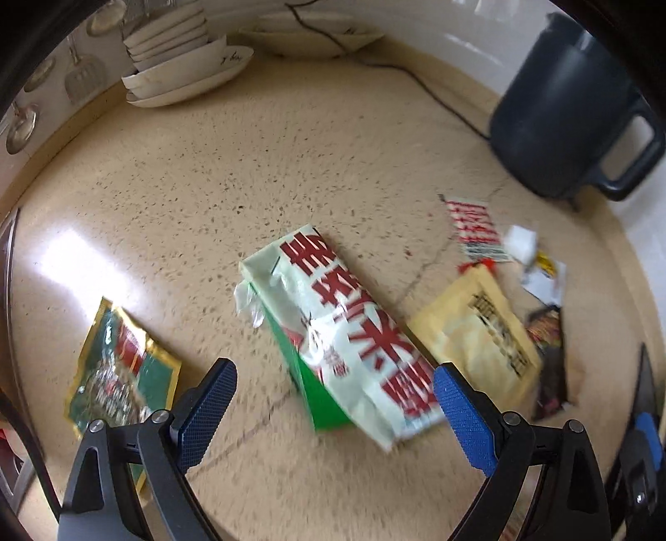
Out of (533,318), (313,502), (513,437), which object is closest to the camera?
(513,437)

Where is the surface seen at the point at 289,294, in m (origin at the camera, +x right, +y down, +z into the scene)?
(-0.027, 0.008, 0.160)

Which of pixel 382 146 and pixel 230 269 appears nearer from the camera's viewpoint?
pixel 230 269

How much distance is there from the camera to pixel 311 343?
0.15m

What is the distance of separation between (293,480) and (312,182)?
0.23 m

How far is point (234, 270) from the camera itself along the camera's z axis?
0.593ft

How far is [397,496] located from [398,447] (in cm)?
4.2

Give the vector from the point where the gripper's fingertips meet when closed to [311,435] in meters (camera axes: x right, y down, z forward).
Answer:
(-0.013, 0.064, 0.015)

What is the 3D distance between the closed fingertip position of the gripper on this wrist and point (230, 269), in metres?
0.10

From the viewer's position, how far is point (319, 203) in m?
0.21

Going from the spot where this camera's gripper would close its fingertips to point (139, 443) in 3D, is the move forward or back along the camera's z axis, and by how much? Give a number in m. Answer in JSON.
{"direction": "back", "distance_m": 0.084}

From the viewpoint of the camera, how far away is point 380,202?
0.712ft

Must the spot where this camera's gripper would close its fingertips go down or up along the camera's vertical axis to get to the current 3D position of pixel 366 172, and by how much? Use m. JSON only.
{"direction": "up", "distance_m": 0.138}

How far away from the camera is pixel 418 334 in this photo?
0.18 meters

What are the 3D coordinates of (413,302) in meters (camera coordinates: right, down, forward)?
(0.061, 0.016, 0.186)

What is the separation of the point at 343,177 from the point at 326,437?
211mm

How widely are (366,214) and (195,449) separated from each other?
198 mm

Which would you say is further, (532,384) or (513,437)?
(532,384)

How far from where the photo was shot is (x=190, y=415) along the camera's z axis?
6.5 centimetres

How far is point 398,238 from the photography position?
205mm

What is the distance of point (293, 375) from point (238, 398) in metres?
0.04

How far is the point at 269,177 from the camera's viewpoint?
0.21 meters

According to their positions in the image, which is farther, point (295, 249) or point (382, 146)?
point (382, 146)

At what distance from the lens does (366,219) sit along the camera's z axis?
20.8 cm

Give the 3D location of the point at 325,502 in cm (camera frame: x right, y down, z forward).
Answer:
(-0.4, 15.0, 12.7)

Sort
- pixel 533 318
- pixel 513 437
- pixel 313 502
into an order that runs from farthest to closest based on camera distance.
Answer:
1. pixel 533 318
2. pixel 313 502
3. pixel 513 437
